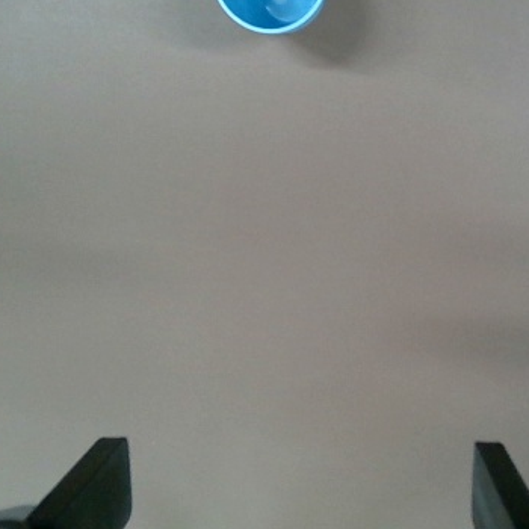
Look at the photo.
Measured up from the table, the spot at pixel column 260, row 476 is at 0.0 cm.
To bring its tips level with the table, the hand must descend 37.7 cm.
